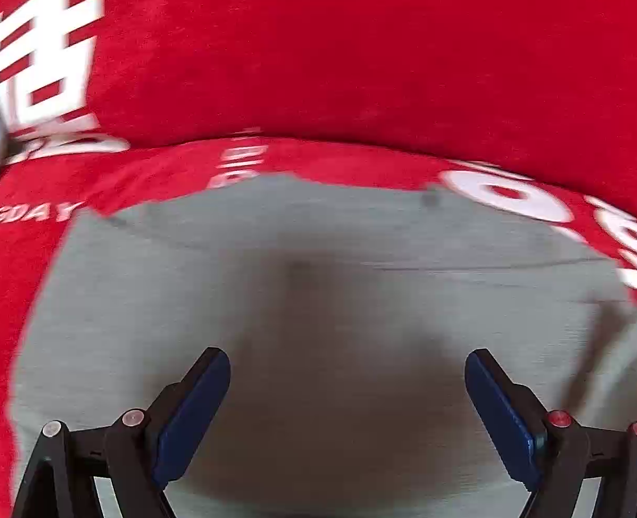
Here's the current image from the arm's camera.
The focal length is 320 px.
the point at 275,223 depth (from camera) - 0.21 m
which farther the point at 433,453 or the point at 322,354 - The point at 322,354
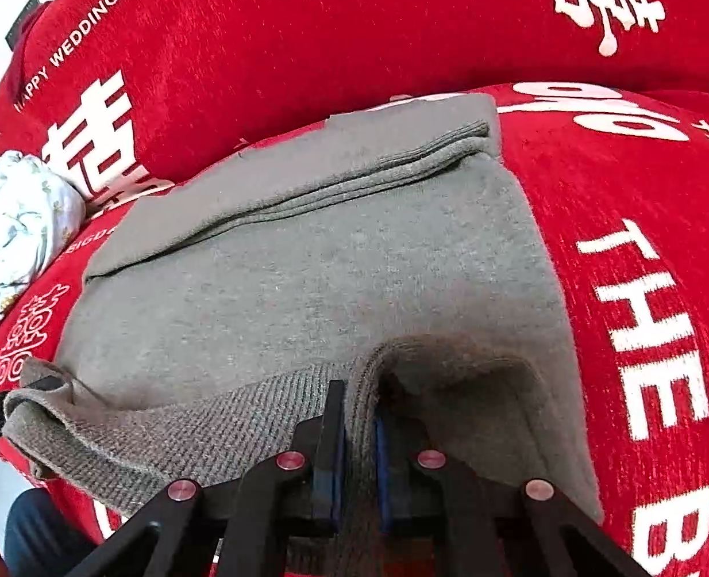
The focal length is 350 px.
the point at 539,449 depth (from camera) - 0.10 m
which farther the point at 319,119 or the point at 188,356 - The point at 319,119
